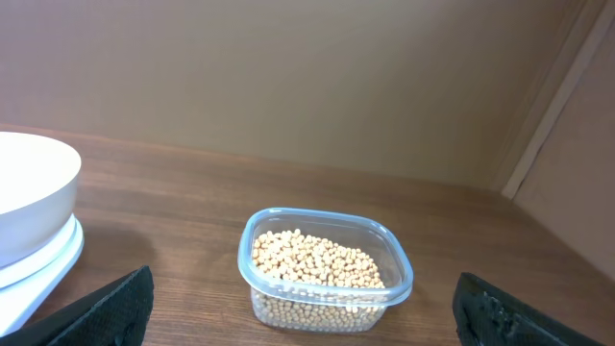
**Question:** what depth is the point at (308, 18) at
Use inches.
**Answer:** Its depth is about 20.7 inches.

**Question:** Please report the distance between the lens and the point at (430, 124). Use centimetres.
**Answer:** 62.8 centimetres, roughly.

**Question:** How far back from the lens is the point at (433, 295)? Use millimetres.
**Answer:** Roughly 369 millimetres from the viewpoint.

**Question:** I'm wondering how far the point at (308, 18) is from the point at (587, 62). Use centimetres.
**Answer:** Close to 51.6 centimetres.

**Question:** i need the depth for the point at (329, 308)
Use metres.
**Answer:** It's roughly 0.266 metres from the lens.

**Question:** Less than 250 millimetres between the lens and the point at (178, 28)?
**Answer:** no

